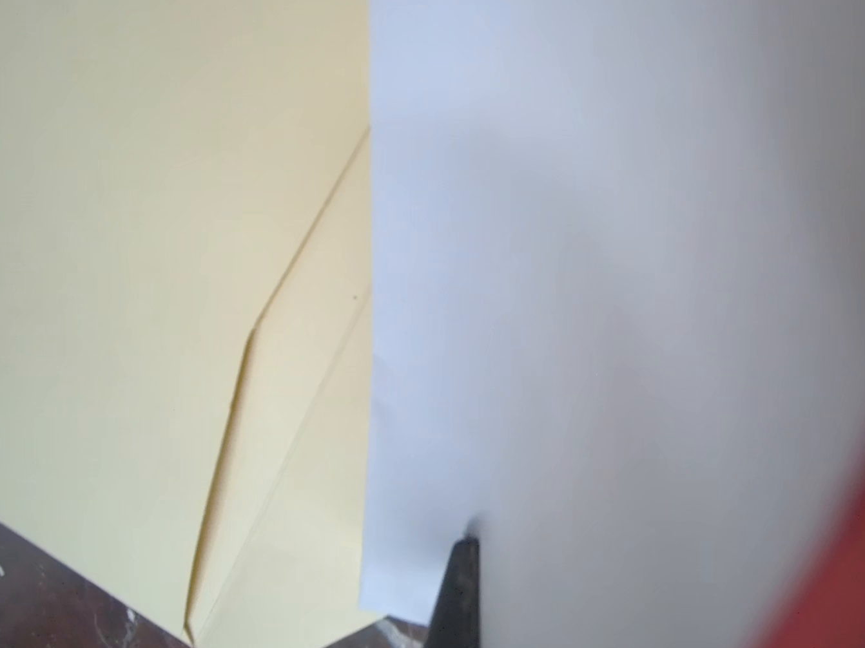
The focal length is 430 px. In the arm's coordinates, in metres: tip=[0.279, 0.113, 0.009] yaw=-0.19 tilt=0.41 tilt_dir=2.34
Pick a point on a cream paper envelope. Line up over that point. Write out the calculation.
Cream paper envelope: pixel (135, 286)
Spot straight below the gripper: (481, 555)
Gap right in the image ≈ -0.092 m
Gap up in the image ≈ 0.050 m
Image right, in the arm's axes = (cos(yaw), sin(yaw)) = (cos(-0.19), sin(-0.19)) = (0.982, -0.189)
Image up, in the arm's axes = (-sin(yaw), cos(yaw)) = (0.189, 0.982)
Move = gap right × image right + gap up × image up = -0.092 × (0.982, -0.189) + 0.050 × (0.189, 0.982) = (-0.081, 0.066) m
Target = tip + move = (0.279, 0.113) + (-0.081, 0.066) = (0.198, 0.179) m
Distance to move = √((-0.081)² + 0.066²) = 0.104 m
Already lined up (within 0.02 m)? 0.104 ≥ 0.02, so no
